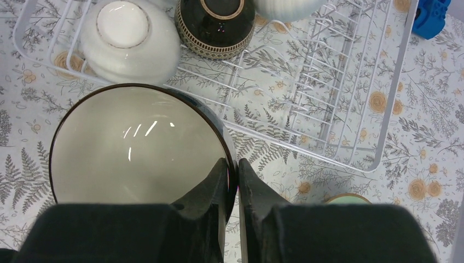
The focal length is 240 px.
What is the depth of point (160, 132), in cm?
16.7
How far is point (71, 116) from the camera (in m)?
0.135
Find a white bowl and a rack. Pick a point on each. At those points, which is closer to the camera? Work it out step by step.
White bowl: at (129, 36), depth ≈ 25.1 cm
Rack: at (302, 94), depth ≈ 36.5 cm
Comparison: 25.1 < 36.5
Closer to the camera: white bowl
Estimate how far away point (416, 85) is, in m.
0.449
